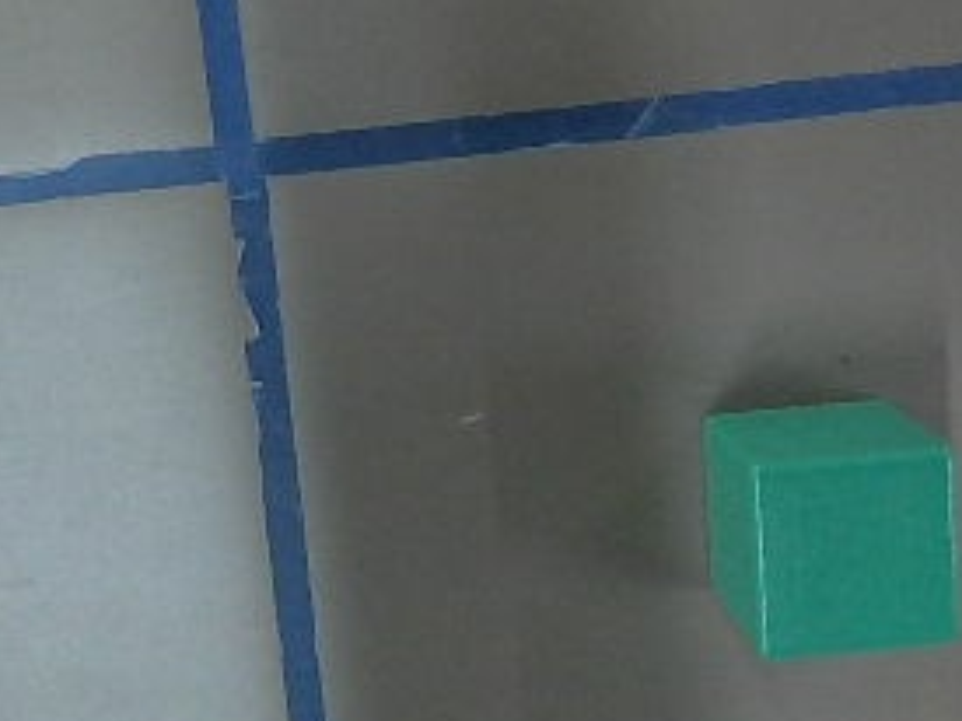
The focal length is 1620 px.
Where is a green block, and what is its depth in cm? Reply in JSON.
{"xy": [827, 495], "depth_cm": 38.0}
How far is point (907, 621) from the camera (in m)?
0.386
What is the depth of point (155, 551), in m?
0.427
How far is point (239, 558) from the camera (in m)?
0.428
